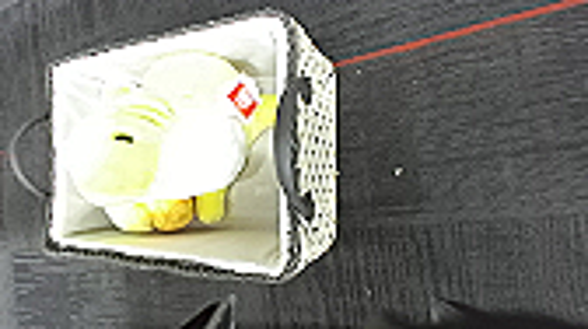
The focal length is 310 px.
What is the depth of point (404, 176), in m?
0.43
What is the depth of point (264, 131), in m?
0.50
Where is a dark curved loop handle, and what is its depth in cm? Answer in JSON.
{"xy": [285, 145], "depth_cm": 26.8}
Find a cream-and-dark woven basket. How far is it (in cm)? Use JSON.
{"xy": [267, 225], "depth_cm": 48.6}
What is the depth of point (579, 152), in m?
0.35
